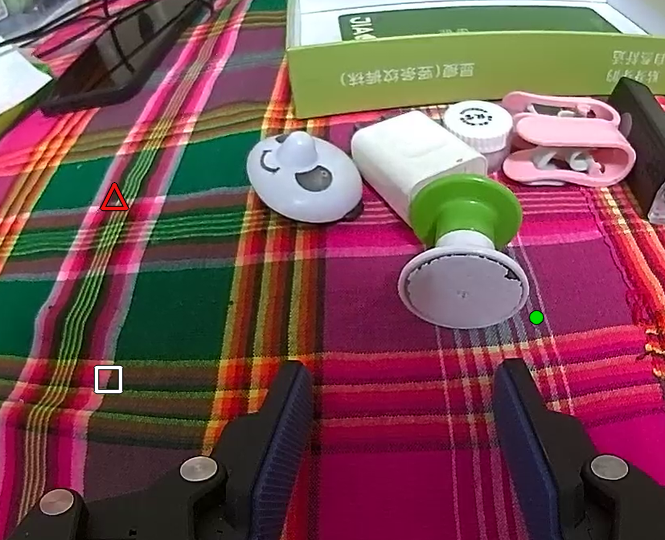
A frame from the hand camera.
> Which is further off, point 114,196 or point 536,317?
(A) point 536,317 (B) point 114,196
(B)
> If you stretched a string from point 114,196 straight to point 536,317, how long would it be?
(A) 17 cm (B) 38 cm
(A)
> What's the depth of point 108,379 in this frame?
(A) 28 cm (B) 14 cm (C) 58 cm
(B)
